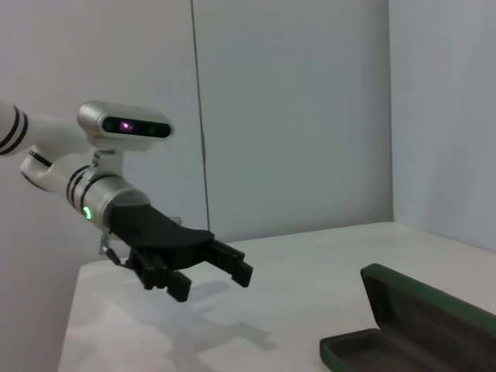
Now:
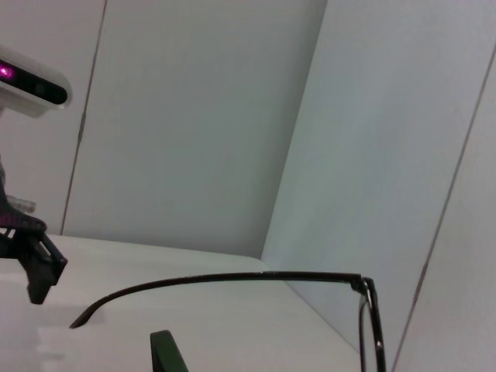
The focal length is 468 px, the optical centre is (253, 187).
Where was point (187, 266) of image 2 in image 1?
[334, 239]
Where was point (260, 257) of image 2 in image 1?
[392, 220]
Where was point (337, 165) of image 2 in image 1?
[456, 96]
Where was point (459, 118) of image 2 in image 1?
out of view
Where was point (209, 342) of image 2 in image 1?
hidden
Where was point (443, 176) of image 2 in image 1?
out of view
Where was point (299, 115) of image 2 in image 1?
[396, 68]
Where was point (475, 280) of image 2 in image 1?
out of view
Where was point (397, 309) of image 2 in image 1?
out of view
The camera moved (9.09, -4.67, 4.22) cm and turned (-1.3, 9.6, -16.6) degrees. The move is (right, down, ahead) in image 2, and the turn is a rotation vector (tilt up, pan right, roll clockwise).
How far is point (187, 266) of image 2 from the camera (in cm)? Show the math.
Same point in image 1: (334, 239)
Lens distortion: small
Corrected for the turn = (334, 239) rotated by (1.3, -9.6, 16.6) degrees = (239, 237)
Disparity in x = 239 - 187 = 52 px
Pixels from centre = 239 - 253 = -14 px
Depth = (focal length * move right - pixels from centre * move ahead) / disparity = (468 * 9.09 - (-14) * 4.22) / 52 = (4254.12 - (-59.08)) / 52 = 4313.2 / 52 = 82.9 cm
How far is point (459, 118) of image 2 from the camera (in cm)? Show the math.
Same point in image 1: out of view, so can't triangulate
Estimated depth: about 55.2 cm
